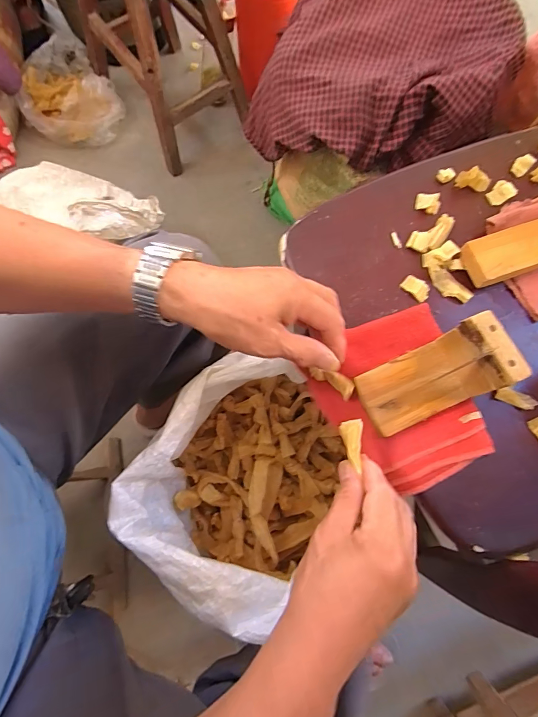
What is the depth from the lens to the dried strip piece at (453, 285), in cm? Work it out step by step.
Edge pixels: (429, 267), (466, 302)
Physical size across the line of sight: about 5.4 cm
Size in pixels = sqrt((466 - 429)^2 + (302 - 267)^2) = 51 px
Focal length: about 380 px
Depth = focal length * physical size / size in pixels = 380 * 5.4 / 51 = 40.2 cm
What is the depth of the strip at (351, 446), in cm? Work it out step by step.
Edge pixels: (359, 418), (358, 473)
Physical size across the line of sight: about 4.4 cm
Size in pixels = sqrt((359 - 358)^2 + (473 - 418)^2) = 55 px
Depth = focal length * physical size / size in pixels = 380 * 4.4 / 55 = 30.4 cm
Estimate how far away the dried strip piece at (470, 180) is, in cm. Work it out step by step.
Edge pixels: (454, 180), (491, 180)
Physical size across the line of sight: about 4.1 cm
Size in pixels = 491 - 454 = 37 px
Depth = focal length * physical size / size in pixels = 380 * 4.1 / 37 = 42.1 cm
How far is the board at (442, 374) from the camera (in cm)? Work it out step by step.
Edge pixels: (366, 413), (512, 340)
Physical size across the line of sight: about 13.7 cm
Size in pixels = sqrt((512 - 366)^2 + (413 - 340)^2) = 163 px
Depth = focal length * physical size / size in pixels = 380 * 13.7 / 163 = 31.9 cm
